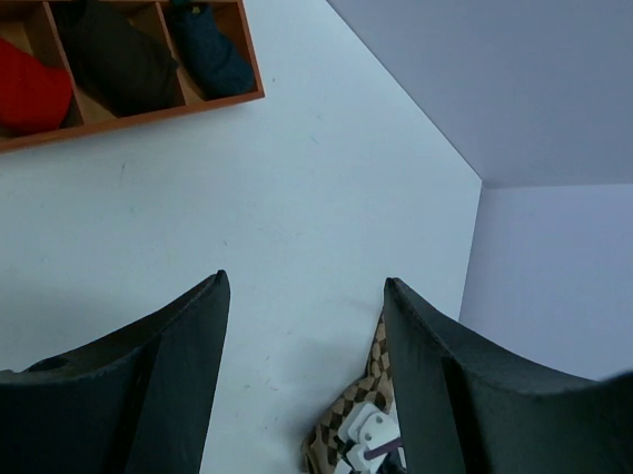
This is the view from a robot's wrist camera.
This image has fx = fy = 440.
From the hand's current position, the red roll near (25, 96) is to the left.
Along the tool axis, the red roll near (25, 96) sits beyond the tool tip by 6.3 in.
